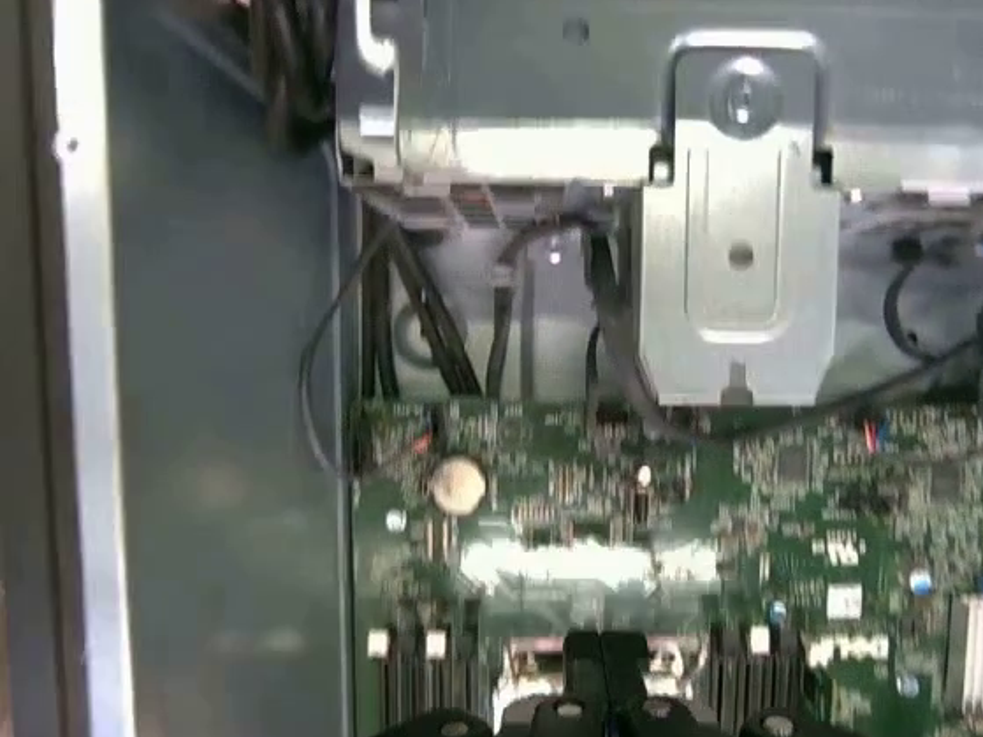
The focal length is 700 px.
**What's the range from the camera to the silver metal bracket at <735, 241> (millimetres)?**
171mm

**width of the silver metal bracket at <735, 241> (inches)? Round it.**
2in

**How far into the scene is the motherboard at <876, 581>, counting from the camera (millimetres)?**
266mm

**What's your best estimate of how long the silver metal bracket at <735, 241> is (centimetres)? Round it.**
9cm

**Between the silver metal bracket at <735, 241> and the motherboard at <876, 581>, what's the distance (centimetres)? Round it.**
16cm

